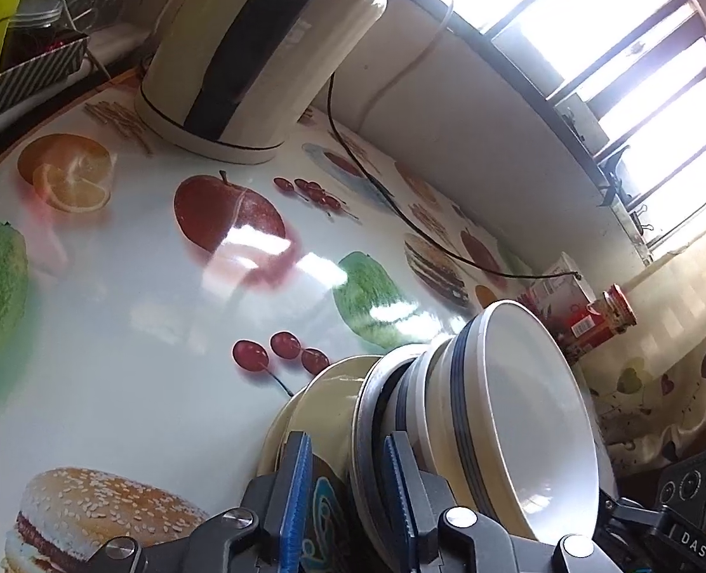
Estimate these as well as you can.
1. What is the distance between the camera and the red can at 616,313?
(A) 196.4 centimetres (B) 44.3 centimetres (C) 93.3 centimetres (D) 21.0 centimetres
B
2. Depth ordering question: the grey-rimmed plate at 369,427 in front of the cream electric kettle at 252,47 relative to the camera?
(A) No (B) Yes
B
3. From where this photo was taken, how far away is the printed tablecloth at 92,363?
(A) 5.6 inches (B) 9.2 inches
A
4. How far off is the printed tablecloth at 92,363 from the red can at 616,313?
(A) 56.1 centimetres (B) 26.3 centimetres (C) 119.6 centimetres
A
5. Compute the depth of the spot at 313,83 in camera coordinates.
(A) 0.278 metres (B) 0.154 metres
A
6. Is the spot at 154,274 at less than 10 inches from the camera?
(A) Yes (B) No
A
